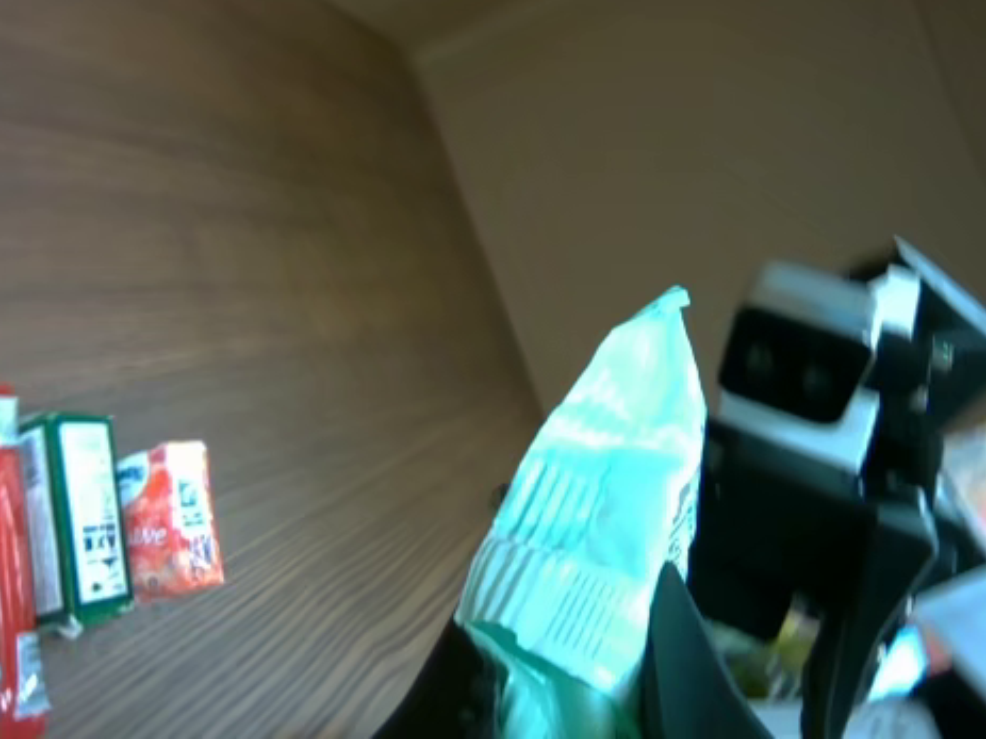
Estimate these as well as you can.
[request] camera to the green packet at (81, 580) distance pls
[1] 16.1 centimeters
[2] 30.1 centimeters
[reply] 2
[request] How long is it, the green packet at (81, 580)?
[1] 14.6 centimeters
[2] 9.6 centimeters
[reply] 2
